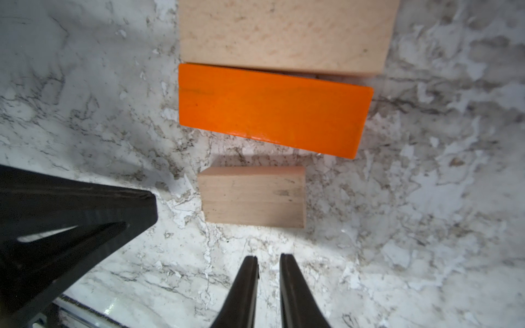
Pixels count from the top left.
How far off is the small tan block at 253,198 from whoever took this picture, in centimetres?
The camera is separated from the small tan block at 253,198 by 9.7 cm.

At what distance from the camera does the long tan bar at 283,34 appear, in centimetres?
The camera sees the long tan bar at 283,34 at a depth of 7.5 cm.

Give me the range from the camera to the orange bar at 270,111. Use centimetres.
The orange bar at 270,111 appears at a camera distance of 8.4 cm.

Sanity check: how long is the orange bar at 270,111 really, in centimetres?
The length of the orange bar at 270,111 is about 8.8 cm.

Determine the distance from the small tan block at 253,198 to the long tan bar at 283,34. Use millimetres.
distance from the small tan block at 253,198 to the long tan bar at 283,34 is roughly 71 mm

